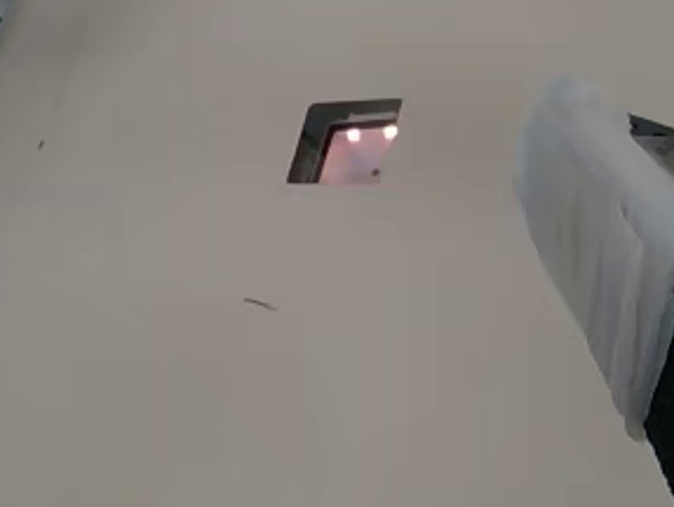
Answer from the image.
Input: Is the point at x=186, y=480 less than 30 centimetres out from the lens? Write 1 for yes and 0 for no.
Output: 0
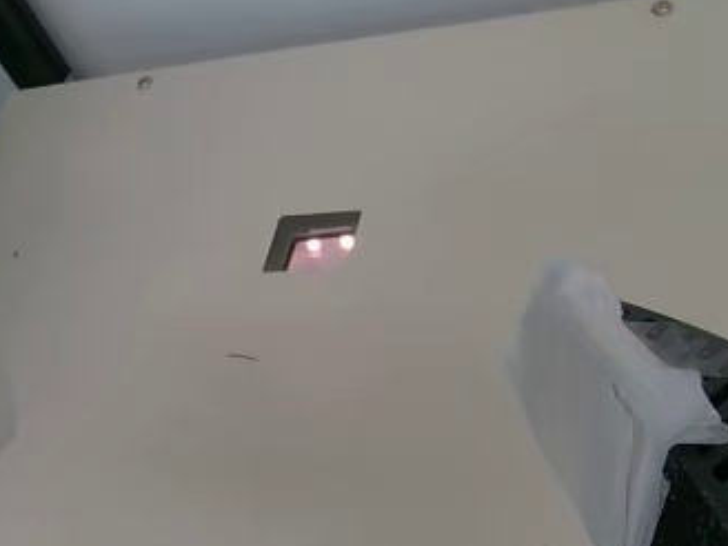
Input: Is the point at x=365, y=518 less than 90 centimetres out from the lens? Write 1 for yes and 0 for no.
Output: 1
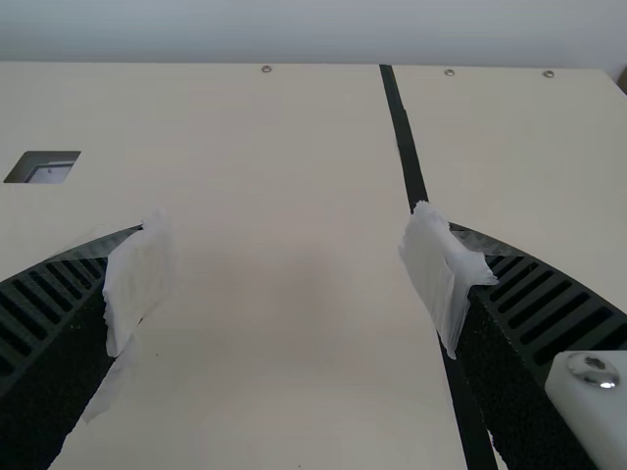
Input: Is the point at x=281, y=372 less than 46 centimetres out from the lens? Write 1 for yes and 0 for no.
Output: 1
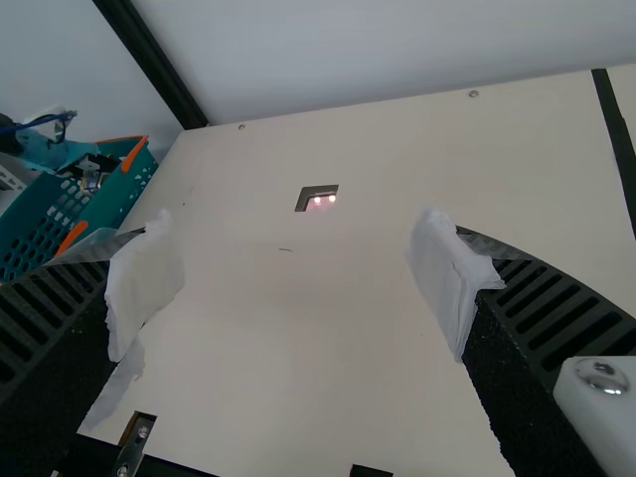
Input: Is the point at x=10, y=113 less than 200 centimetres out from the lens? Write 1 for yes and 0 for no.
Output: 1
